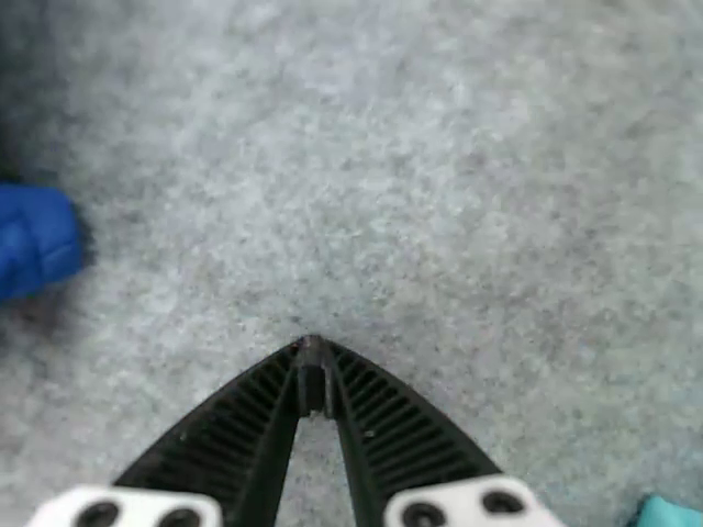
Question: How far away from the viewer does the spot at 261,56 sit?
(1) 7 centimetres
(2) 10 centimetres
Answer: 2

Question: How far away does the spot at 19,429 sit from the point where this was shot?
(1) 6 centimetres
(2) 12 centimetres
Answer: 2

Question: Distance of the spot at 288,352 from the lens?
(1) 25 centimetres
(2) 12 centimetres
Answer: 2

